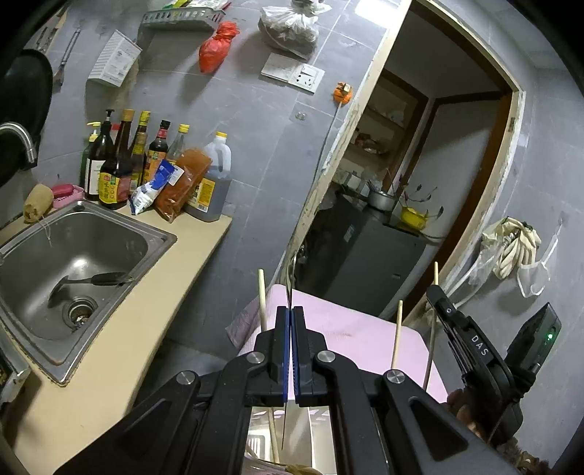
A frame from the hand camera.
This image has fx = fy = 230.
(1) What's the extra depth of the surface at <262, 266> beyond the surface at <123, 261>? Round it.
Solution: 34 centimeters.
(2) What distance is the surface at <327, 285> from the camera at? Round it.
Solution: 130 centimeters.
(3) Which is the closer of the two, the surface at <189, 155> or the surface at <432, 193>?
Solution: The surface at <189, 155>.
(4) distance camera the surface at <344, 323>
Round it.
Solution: 46 centimeters.
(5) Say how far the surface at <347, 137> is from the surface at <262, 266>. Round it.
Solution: 52 centimeters.
